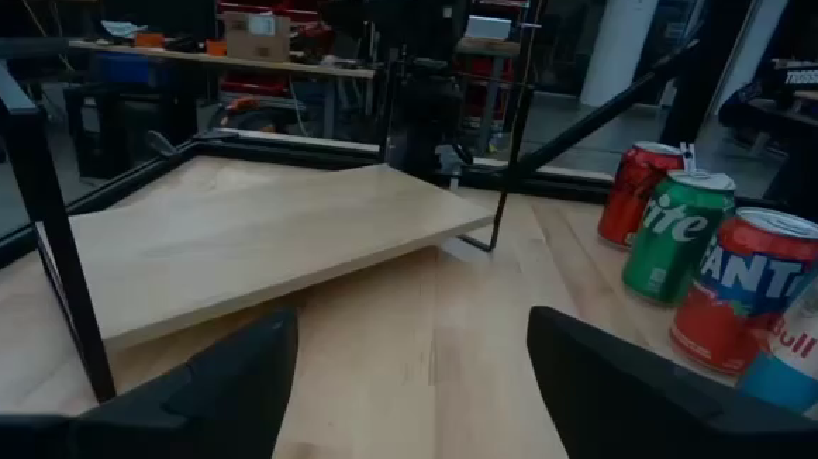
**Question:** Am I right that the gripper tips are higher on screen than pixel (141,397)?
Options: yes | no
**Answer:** yes

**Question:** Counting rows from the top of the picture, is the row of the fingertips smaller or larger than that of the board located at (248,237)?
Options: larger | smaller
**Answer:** larger

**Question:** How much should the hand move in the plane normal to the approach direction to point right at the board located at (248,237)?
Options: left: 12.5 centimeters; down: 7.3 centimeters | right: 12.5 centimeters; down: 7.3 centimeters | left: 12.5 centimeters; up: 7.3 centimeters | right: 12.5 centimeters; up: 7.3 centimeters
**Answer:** left: 12.5 centimeters; down: 7.3 centimeters

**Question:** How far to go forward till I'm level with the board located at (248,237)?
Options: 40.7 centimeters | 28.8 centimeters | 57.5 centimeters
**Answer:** 28.8 centimeters

